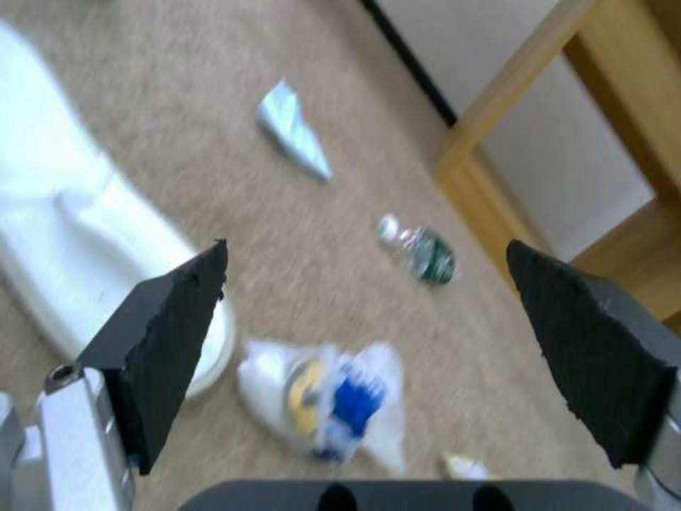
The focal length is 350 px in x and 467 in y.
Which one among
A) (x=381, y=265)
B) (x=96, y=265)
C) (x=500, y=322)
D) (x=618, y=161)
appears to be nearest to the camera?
(x=96, y=265)

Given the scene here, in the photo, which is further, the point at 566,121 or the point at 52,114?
the point at 566,121

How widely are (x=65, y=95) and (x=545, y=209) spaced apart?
1.586 meters

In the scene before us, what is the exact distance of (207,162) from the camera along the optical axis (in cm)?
35.1

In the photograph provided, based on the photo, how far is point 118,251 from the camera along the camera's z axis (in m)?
0.228

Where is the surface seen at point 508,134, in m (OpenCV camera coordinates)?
(0.682, -0.372, 1.385)

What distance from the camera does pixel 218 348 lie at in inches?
10.00

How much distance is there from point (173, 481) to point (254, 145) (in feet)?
0.965

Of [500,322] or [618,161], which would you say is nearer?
[500,322]

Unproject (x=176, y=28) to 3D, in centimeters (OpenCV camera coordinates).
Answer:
(-20.6, -21.3, 42.0)

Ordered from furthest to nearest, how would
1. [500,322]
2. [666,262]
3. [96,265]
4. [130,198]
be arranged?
[666,262], [500,322], [130,198], [96,265]

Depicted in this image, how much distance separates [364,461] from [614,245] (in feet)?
3.791

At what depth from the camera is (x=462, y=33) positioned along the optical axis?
1.327m

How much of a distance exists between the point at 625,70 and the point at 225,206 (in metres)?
0.871

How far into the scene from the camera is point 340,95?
68.0 centimetres

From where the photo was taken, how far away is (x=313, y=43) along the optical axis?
0.707 metres

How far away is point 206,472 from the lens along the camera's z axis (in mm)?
224

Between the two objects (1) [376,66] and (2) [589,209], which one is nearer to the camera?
(1) [376,66]

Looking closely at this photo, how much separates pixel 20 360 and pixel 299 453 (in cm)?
18.6

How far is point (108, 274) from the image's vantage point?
22.0 cm

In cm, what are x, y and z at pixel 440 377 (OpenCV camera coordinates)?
(13.3, 12.5, 46.0)

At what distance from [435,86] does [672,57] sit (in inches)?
30.92

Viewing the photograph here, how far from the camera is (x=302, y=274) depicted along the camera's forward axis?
1.220ft
